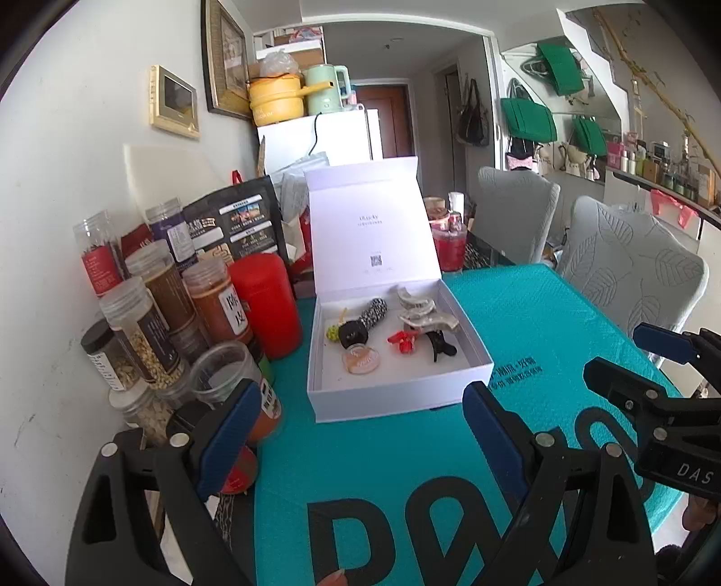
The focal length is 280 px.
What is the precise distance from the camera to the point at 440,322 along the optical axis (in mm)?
385

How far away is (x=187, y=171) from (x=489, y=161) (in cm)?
214.3

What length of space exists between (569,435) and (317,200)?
0.578 m

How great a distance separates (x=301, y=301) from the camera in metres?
0.572

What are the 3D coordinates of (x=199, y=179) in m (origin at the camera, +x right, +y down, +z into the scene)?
(-0.399, -0.313, 0.558)

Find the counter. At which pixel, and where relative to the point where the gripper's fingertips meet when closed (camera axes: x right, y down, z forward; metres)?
(531, 316), offset (0.316, -0.014, 0.305)

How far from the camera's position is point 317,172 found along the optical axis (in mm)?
487

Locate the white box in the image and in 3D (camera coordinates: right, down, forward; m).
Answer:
[397,388], at (0.043, 0.093, 0.297)

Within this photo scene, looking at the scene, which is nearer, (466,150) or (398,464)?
(398,464)

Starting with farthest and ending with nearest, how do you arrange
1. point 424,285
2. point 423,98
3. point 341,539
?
point 423,98 → point 424,285 → point 341,539

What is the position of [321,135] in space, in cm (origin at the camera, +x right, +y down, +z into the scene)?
(-15.3, -69.0, 96.9)

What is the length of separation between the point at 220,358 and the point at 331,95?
1.135 metres

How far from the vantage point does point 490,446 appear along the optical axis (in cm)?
8.0

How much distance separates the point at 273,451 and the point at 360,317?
25.3cm

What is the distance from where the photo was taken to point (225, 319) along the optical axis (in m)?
0.315

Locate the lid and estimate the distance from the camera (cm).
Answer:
[369,225], 50.1 cm

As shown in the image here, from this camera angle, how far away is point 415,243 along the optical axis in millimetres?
489

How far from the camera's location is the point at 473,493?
0.217 m

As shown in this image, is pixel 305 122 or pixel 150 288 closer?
pixel 150 288

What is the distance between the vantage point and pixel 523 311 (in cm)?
45.0
